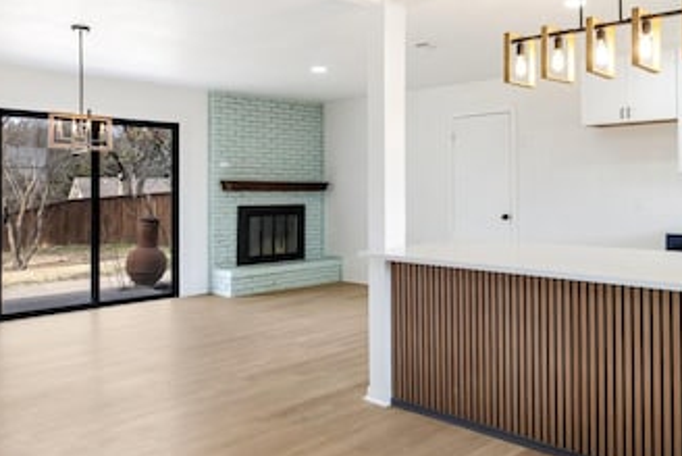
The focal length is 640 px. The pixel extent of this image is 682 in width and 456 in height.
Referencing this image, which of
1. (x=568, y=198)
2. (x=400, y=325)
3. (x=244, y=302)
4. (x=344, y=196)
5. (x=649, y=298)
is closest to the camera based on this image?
(x=649, y=298)

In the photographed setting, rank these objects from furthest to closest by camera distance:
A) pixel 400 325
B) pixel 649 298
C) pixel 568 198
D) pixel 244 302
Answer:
pixel 244 302 > pixel 568 198 > pixel 400 325 > pixel 649 298

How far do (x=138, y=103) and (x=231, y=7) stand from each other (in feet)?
11.7

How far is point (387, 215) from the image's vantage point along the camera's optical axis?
3.83 metres

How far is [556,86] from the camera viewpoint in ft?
20.3

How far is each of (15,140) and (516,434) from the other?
5.92 m

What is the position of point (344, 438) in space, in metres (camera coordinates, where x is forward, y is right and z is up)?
(3.35, 0.04, -1.05)

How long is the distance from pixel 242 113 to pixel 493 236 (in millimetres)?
3558

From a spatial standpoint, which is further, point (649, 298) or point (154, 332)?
point (154, 332)

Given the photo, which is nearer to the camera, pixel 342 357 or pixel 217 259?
pixel 342 357

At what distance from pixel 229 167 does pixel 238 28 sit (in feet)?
11.6

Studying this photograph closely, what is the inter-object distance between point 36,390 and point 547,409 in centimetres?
323

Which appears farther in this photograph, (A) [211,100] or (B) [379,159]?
(A) [211,100]

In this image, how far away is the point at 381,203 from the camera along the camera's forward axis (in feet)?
12.6

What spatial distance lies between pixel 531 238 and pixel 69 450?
4579mm

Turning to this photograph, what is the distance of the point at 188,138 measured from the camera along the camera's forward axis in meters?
8.00

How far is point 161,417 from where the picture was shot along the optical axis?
3.84 meters

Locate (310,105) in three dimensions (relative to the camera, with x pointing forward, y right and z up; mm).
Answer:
(9018, -376, 1702)

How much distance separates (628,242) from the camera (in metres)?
5.58

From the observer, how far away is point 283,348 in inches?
207

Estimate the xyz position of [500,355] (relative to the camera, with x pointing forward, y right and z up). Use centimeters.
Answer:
(317, 80, -63)

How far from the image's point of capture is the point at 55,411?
407cm

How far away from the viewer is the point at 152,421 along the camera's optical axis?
3.78 metres
